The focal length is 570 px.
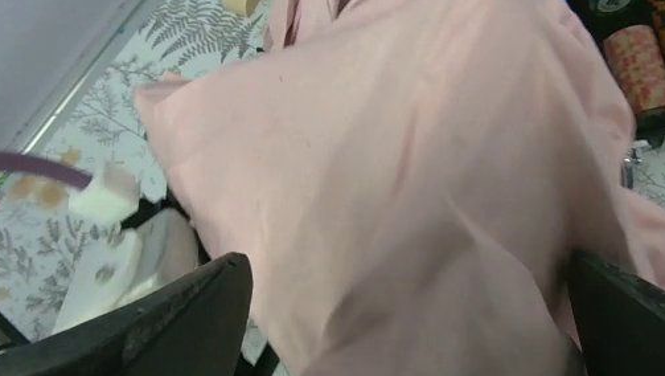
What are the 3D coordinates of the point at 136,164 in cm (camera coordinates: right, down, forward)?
(-17.7, -2.1, 55.3)

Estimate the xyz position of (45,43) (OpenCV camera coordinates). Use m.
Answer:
(-0.295, -0.151, 0.640)

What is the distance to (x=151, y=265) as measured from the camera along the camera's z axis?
0.199 m

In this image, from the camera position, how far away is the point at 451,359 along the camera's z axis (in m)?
0.124

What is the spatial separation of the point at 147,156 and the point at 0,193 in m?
0.164

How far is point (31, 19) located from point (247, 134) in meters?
0.519

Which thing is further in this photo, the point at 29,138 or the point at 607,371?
the point at 29,138

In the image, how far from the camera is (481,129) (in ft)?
0.451

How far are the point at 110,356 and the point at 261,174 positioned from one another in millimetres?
109

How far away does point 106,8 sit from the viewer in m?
0.670

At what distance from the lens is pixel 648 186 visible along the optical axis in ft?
1.326

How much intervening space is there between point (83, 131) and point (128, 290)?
0.431 metres

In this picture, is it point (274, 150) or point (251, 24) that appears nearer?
point (274, 150)

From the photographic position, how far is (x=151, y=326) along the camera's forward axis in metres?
0.101

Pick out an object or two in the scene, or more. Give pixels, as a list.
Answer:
- umbrella canopy (427, 135)

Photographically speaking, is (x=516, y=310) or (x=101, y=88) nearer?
(x=516, y=310)

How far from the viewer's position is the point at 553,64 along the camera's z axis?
0.438 feet

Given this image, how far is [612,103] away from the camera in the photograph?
14.0cm
